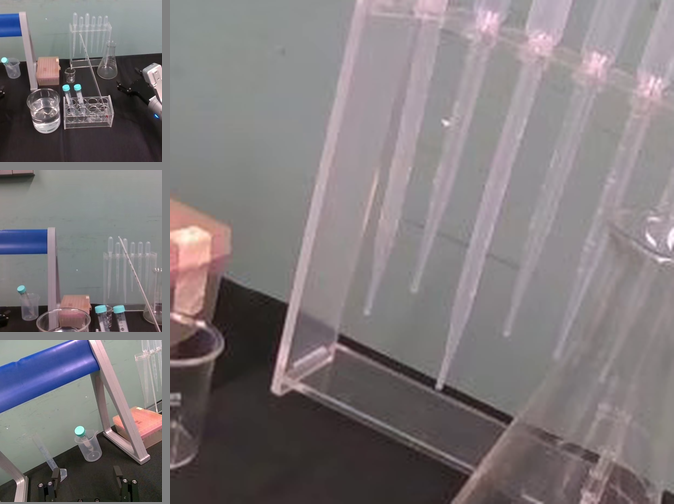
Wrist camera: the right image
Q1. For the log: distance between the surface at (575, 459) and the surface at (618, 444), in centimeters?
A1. About 1.6 cm.

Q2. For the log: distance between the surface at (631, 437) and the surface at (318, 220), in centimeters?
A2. About 16.5 cm.

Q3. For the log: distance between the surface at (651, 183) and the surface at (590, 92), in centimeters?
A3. About 4.4 cm.

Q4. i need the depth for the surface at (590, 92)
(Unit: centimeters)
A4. About 32.8 cm.

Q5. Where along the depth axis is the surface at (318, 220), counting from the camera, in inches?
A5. About 14.6 in.

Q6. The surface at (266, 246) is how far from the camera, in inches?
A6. About 31.7 in.

